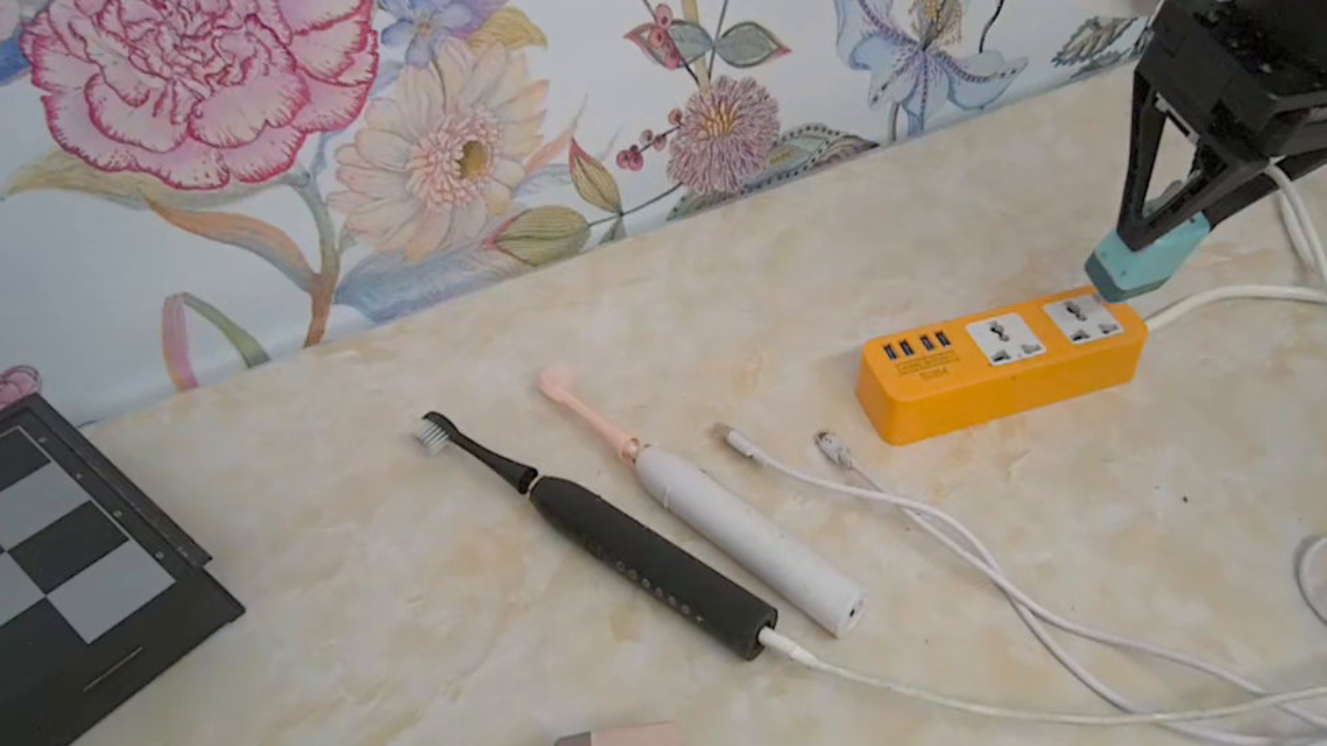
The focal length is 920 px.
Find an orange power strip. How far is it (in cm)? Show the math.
Position in the image: (979, 367)
Opposite edges: (859, 398), (1144, 327)
Span in pixels = sqrt((1144 - 859)^2 + (398 - 327)^2) = 294 px
Physical span: about 16.5 cm
Distance from the camera = focal length * physical span / span in pixels = 920 * 16.5 / 294 = 51.6 cm
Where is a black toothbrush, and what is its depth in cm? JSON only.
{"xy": [588, 521], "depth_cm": 42.4}
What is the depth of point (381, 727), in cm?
37.8
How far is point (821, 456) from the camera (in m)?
0.484
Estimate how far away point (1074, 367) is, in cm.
49.9
